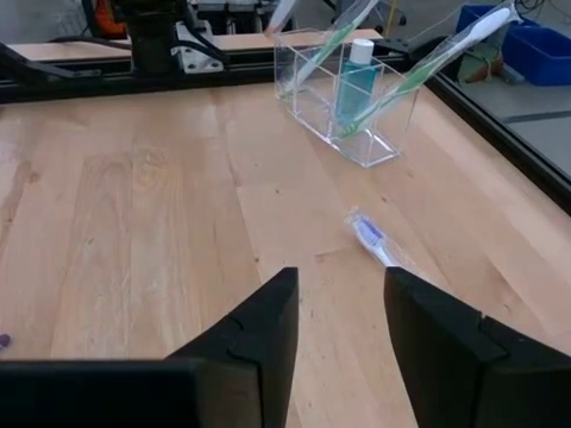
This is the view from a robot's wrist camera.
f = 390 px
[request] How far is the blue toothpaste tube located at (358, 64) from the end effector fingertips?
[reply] 34.9 cm.
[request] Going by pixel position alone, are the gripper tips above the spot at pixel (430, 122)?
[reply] No.
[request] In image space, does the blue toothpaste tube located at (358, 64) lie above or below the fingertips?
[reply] Above.
